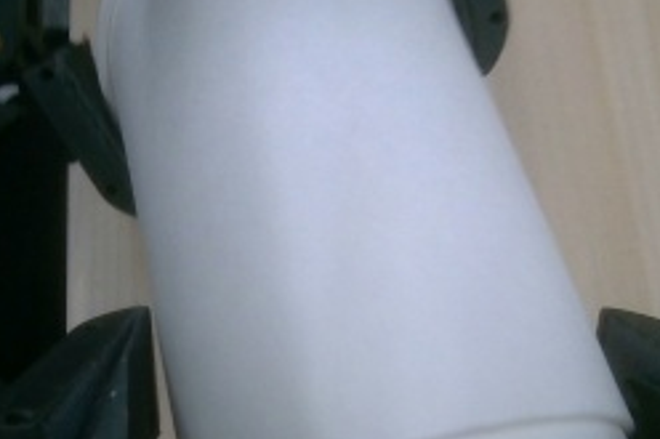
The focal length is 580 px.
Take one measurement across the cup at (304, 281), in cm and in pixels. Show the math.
Actual size ≈ 5.7 cm
Endpoints: (156, 312), (550, 230)
Size in pixels = sqrt((550 - 156)^2 + (312 - 230)^2) = 402 px
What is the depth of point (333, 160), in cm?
7.5
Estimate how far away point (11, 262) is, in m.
0.280
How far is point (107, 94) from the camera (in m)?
0.126
